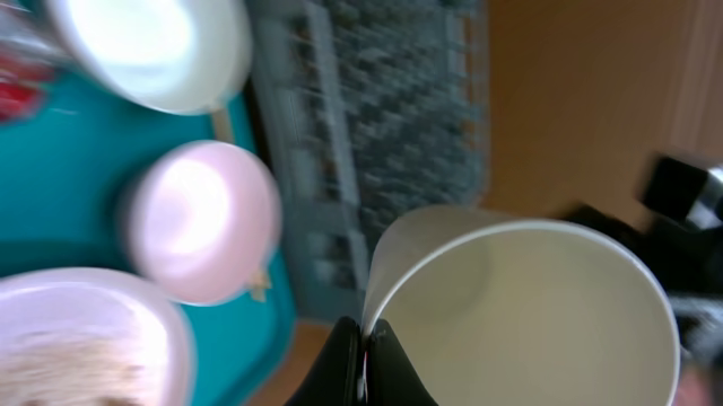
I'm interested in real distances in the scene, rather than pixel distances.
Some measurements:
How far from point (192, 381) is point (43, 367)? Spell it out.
One hundred nineteen millimetres.

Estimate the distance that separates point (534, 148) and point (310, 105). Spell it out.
Seven hundred fifteen millimetres.

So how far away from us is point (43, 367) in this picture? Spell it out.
Two hundred eighteen millimetres.

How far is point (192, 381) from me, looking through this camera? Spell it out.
Three hundred fourteen millimetres.

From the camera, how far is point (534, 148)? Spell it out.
Eight hundred sixty-seven millimetres.

